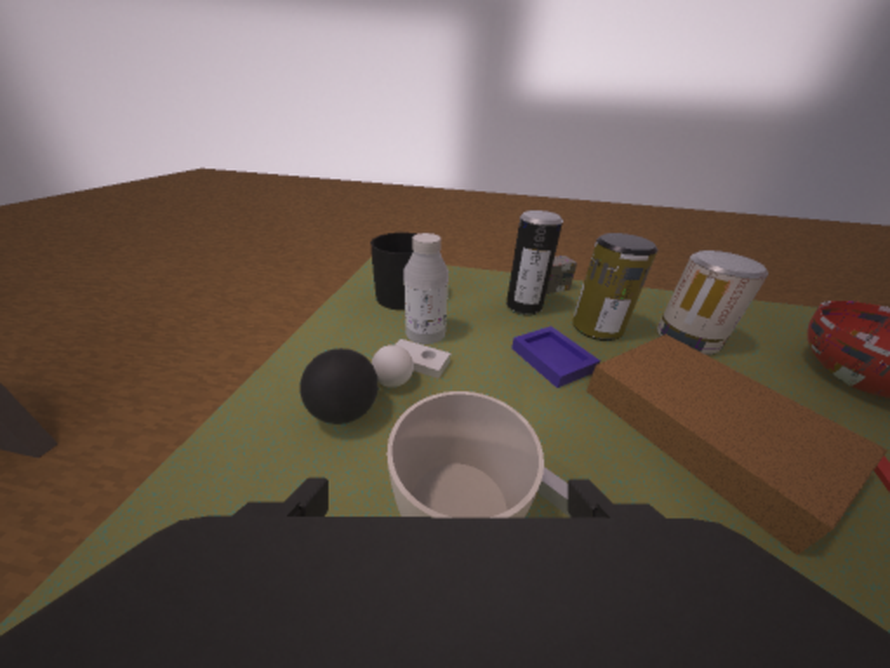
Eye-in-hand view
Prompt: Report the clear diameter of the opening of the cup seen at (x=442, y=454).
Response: 0.087 m.

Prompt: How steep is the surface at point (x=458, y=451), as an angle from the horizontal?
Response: 78 degrees.

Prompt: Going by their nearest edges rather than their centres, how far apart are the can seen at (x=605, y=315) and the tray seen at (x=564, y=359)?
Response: 0.042 m.

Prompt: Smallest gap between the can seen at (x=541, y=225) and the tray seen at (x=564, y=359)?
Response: 0.050 m.

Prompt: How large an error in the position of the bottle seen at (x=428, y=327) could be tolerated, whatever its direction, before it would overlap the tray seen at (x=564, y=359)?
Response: 0.085 m.

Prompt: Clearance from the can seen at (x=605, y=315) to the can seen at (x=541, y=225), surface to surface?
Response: 0.044 m.

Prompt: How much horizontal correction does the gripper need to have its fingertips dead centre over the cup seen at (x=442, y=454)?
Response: 0.054 m.

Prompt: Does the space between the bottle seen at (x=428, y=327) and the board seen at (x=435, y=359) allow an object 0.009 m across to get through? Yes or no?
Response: Yes.

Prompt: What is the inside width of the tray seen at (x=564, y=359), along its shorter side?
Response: 0.044 m.

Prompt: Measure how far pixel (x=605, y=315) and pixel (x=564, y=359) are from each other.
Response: 0.083 m.

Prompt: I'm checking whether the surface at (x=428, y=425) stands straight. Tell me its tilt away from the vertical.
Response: 5 degrees.

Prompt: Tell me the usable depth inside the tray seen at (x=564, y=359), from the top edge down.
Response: 0.008 m.

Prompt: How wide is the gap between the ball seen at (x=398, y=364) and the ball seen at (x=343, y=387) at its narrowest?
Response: 0.006 m.

